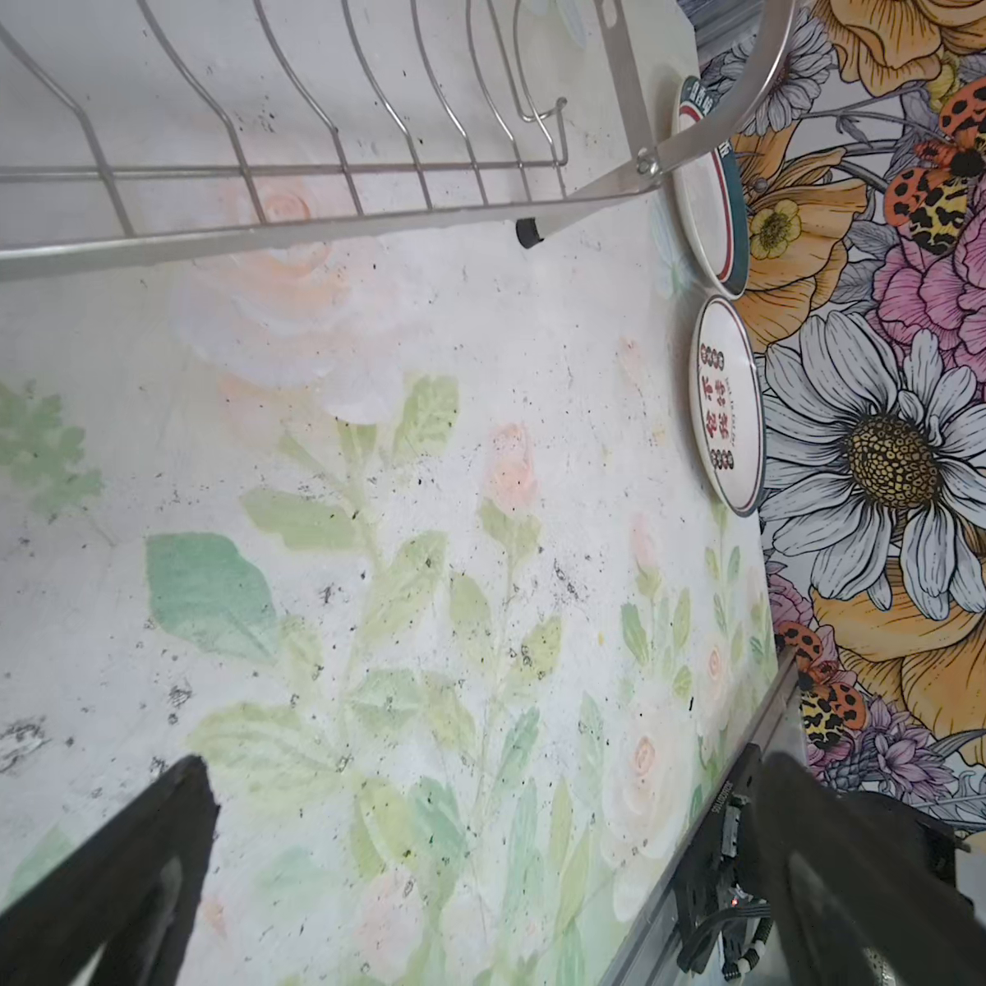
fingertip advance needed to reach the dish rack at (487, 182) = 0.274 m.
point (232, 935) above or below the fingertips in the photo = Below.
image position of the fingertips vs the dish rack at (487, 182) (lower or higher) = Lower.
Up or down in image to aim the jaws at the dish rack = Up.
